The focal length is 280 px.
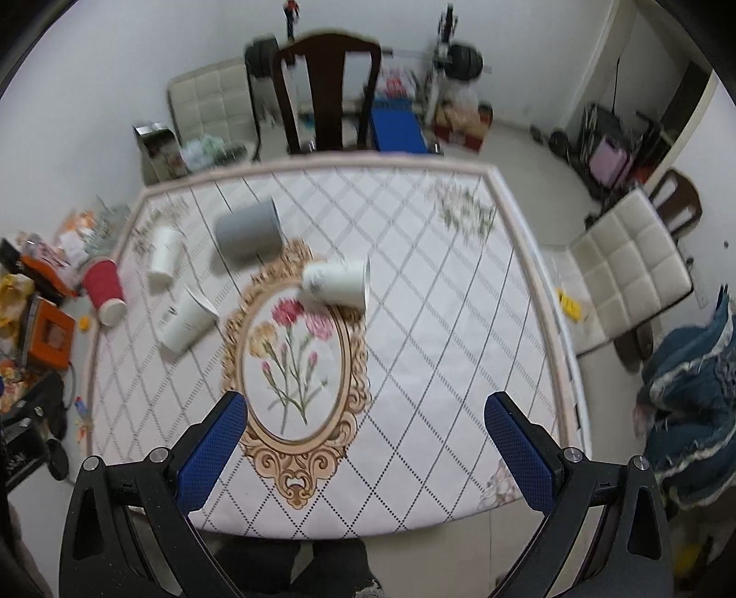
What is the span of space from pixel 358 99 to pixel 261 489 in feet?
7.451

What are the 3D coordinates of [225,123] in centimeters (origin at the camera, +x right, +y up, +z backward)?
(-63.0, 84.5, -95.0)

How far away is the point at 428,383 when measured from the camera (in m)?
0.372

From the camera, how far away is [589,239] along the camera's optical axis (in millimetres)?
760

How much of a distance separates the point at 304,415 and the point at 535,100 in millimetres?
2941

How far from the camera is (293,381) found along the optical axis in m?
0.362

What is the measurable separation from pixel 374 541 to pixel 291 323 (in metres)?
0.904

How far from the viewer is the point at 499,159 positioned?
1781 mm

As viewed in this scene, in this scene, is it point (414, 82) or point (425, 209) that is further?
point (414, 82)

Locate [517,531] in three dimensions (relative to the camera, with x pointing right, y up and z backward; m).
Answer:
(0.634, -0.915, -0.790)

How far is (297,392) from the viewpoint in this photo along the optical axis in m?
0.356

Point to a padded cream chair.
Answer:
[630, 272]

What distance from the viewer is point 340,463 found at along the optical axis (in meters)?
0.322

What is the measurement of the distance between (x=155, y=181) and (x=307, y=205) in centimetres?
89.1

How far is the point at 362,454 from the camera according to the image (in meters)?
0.329

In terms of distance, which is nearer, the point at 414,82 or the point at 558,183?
the point at 414,82

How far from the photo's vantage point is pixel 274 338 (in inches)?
15.13
